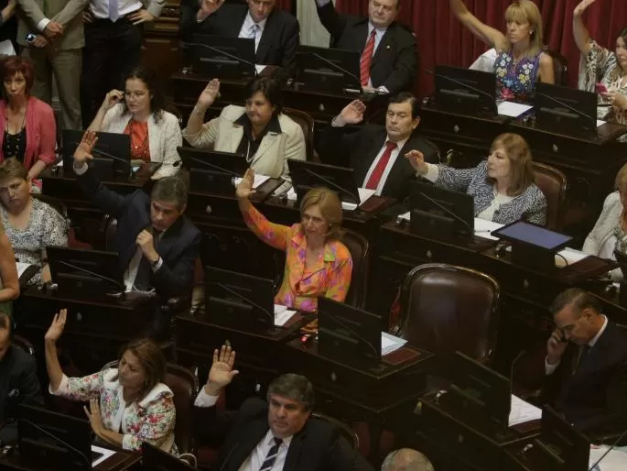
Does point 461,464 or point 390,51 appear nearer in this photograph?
point 461,464

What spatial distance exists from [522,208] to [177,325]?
2.16m

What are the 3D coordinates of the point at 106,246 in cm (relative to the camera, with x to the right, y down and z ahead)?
(-108, 5, 1316)

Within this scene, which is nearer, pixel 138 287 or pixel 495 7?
pixel 138 287

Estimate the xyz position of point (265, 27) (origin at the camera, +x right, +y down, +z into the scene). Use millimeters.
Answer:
(-302, -1315, 16056)

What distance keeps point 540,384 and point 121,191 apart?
3.11 metres

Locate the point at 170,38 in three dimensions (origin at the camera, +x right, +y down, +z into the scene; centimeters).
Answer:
(-99, -137, 1762)

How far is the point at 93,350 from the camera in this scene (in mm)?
11824

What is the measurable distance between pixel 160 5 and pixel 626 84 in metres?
3.58

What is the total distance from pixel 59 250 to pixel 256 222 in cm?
122

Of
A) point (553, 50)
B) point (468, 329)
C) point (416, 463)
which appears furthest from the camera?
point (553, 50)

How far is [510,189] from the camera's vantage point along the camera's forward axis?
12745 mm

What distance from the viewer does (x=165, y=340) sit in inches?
474

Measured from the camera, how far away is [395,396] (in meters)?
10.4

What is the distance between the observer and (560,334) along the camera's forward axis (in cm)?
1099

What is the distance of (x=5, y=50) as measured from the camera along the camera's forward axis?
15.9 meters

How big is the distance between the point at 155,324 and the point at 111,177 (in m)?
1.85

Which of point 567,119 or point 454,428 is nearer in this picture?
point 454,428

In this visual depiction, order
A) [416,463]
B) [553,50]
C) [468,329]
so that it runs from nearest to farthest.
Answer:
[416,463], [468,329], [553,50]

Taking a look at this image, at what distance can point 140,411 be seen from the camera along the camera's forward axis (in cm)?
1017

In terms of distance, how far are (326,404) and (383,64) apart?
541 cm

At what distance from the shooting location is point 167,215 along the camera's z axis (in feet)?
39.8

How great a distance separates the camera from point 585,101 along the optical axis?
13.2 meters
